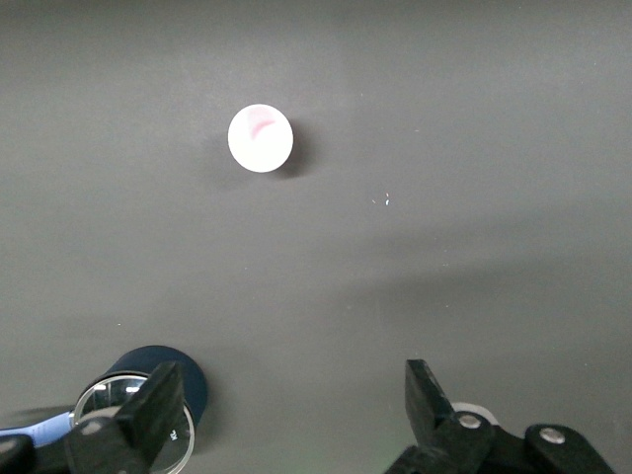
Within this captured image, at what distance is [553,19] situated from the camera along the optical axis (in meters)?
0.48

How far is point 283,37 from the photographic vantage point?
492 mm

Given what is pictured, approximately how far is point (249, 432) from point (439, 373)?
0.32 metres

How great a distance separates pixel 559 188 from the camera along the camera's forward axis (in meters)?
0.53

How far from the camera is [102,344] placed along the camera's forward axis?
1.940ft

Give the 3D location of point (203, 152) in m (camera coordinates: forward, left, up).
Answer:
(0.526, 0.159, 0.122)

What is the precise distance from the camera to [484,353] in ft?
1.93

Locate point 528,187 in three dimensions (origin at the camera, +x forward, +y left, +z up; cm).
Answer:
(52.9, -29.1, 7.5)

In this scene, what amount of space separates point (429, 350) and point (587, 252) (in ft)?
0.88

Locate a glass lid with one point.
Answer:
[106, 396]

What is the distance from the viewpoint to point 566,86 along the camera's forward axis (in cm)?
49.8

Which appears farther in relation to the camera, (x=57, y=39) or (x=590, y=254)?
(x=590, y=254)

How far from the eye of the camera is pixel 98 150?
20.72 inches

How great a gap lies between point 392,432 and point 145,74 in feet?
2.13

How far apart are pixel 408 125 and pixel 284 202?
0.20m

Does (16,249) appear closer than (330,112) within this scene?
No

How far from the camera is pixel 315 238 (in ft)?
1.81

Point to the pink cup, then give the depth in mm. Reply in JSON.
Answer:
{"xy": [262, 138], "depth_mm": 487}

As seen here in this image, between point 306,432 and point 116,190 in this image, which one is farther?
point 306,432
